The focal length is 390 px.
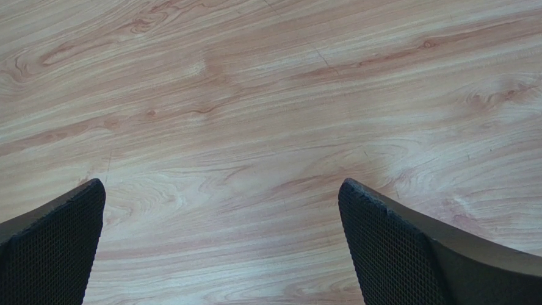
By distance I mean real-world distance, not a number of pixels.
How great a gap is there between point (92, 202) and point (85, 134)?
31.8cm

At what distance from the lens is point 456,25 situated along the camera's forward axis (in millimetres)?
332

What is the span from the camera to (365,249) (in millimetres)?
126

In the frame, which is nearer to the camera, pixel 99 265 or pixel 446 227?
pixel 446 227

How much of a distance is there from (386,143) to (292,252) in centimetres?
12.1

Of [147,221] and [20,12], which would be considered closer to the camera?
[147,221]

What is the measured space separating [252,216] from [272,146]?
65 mm

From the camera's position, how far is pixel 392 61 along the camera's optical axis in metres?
0.34

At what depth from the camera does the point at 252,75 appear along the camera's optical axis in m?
0.37

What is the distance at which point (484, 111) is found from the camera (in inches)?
12.66

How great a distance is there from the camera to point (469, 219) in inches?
12.51

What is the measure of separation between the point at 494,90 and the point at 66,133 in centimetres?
41.3

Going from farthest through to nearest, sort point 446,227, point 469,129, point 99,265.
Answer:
point 99,265, point 469,129, point 446,227

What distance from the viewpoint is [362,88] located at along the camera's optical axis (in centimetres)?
34.5

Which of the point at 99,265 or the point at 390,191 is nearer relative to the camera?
the point at 390,191

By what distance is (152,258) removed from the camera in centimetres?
37.8

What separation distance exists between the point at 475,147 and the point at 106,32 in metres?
0.38

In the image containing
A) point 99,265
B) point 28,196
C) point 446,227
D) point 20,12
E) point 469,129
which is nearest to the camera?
point 446,227

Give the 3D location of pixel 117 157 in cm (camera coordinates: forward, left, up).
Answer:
(39.8, 16.1, -0.5)

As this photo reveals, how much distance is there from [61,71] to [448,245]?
0.45 m

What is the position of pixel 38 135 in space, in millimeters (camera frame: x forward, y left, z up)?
(427, 270, 19)

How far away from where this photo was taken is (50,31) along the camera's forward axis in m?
0.44

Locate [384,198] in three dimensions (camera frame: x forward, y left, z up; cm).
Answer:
(12.3, -3.3, -1.4)
